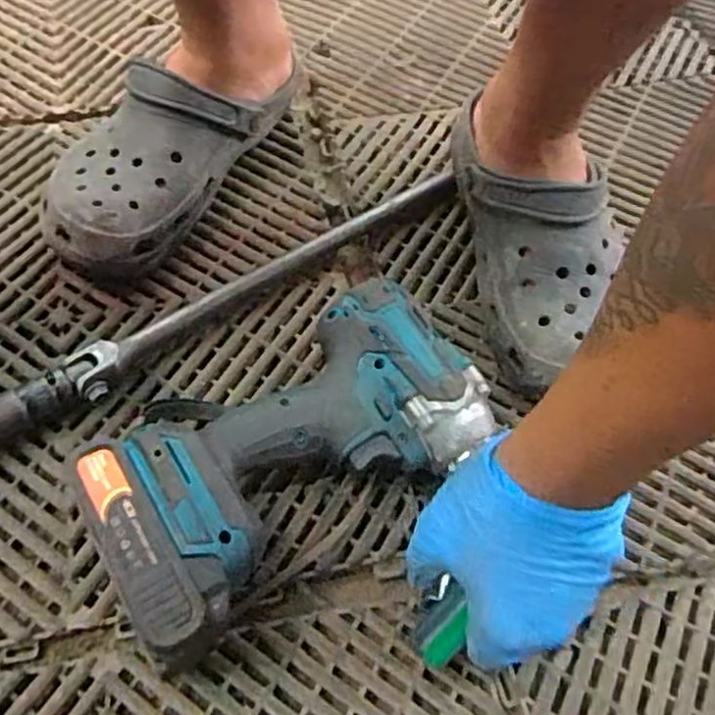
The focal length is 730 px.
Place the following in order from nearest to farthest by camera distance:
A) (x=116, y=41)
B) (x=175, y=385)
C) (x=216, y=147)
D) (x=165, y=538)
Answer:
(x=165, y=538), (x=175, y=385), (x=216, y=147), (x=116, y=41)

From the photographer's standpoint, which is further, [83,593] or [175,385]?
[175,385]

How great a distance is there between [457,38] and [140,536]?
1.846 feet

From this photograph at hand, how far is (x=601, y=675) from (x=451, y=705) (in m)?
0.08

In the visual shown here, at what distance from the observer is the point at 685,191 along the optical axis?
8.47 inches

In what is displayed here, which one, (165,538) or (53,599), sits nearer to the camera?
(165,538)

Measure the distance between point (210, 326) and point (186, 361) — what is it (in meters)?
0.03

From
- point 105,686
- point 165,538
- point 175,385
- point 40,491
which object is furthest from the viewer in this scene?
point 175,385

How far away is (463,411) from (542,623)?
0.394 ft

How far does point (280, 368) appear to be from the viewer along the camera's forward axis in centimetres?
48.4

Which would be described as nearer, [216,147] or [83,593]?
[83,593]

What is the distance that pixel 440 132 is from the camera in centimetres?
62.5

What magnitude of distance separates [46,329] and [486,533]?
31.5cm

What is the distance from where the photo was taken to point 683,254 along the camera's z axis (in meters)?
0.21

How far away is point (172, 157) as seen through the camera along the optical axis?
49.5 cm

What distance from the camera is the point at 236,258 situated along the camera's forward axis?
0.53 metres

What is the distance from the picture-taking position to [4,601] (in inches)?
15.64

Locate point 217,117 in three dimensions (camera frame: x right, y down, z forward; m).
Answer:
(-0.103, -0.177, 0.517)

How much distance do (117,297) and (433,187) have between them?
0.859 feet

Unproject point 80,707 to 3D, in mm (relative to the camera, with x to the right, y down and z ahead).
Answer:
(-141, 177, 373)

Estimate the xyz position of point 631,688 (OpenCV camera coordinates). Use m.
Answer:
(0.144, 0.174, 0.411)

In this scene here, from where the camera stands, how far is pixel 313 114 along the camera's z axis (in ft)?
2.07

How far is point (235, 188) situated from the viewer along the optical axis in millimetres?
558
